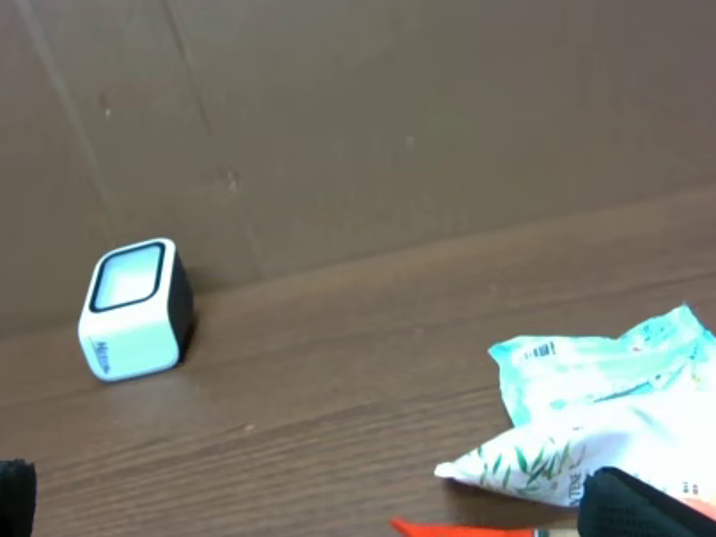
Input: Please determine how far apart the spot at pixel <36, 229> and the spot at pixel <630, 241> are. Answer in metres.
Output: 0.633 m.
Input: How far is the spot at pixel <39, 32> from me, looking through this camera, in metres?
Output: 0.559 m.
Input: From the camera, how far is the spot at pixel <371, 96>, in metres?
Output: 0.577 m.
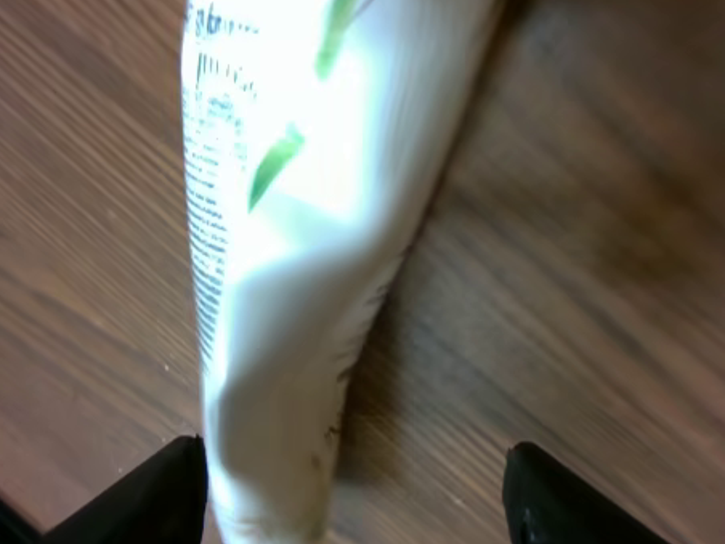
Input: Please determine how far apart the spot at pixel <244, 438> and the spot at pixel <494, 214> are. Answer in metres.
Output: 0.084 m.
Input: How far is the spot at pixel <244, 438> from me, looking through this camera, in metres?
Output: 0.133 m.
Input: From the camera, how far is the spot at pixel <148, 206>, in metres?
Output: 0.160 m.
